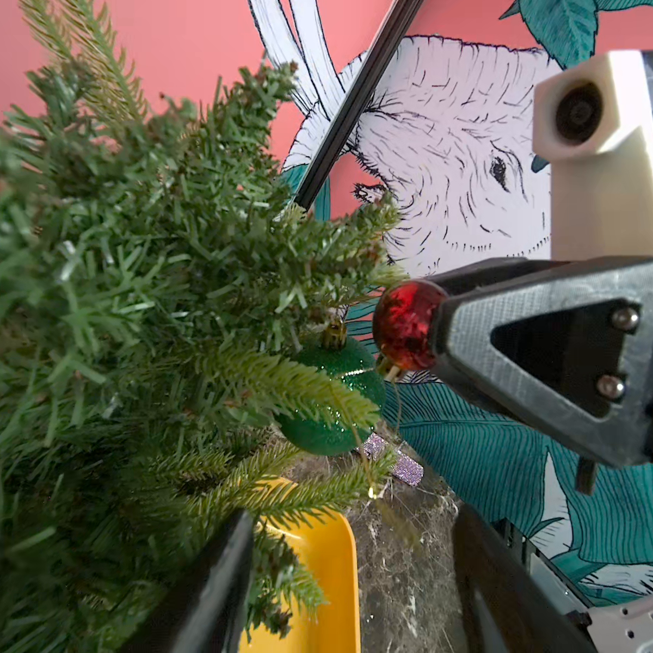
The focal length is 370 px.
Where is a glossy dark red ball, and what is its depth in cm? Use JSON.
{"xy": [405, 311], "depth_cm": 11.1}
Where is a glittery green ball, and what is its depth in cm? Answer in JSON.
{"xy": [347, 363], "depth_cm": 16.7}
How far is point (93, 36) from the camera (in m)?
0.161
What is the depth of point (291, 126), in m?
0.685
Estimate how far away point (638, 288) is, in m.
0.109
